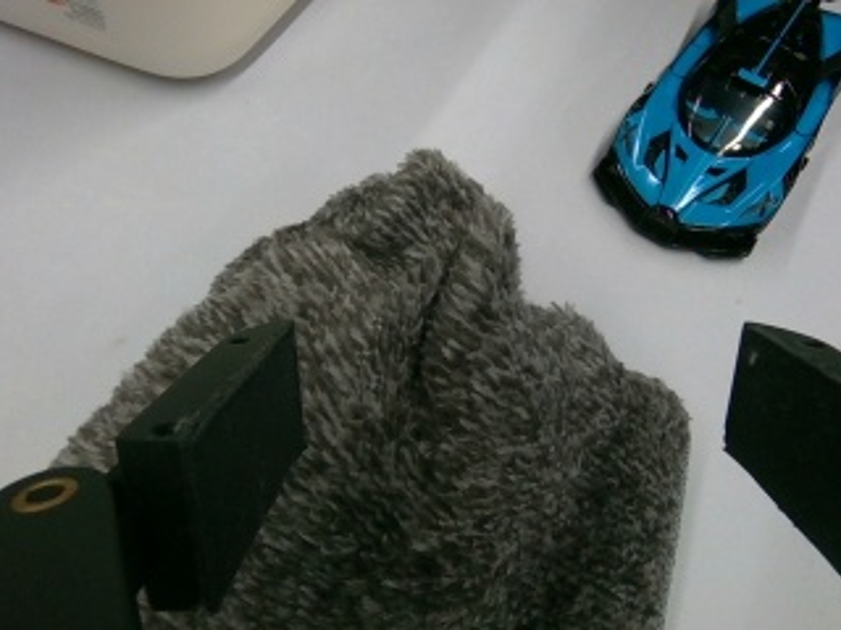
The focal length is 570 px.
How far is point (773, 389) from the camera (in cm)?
8.7
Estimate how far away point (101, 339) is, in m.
0.19
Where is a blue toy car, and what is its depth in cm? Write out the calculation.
Location: (703, 164)
Endpoints: (670, 64), (811, 146)
Size in pixels = √((811 - 670)² + (146 - 64)²) = 163 px
Actual size ≈ 6.4 cm
Depth = focal length · actual size / size in pixels = 570 · 6.4 / 163 = 22.4 cm
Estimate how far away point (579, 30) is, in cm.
27.4
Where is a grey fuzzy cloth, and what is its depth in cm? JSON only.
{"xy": [479, 507], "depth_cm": 11.1}
